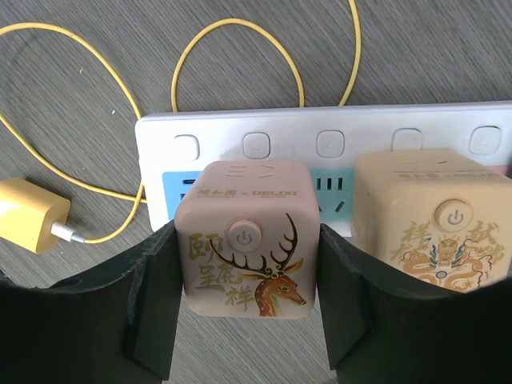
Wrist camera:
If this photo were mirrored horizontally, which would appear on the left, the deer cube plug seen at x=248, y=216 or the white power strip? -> the white power strip
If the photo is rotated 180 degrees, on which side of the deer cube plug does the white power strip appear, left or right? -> left
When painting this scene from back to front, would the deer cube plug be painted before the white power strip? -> no
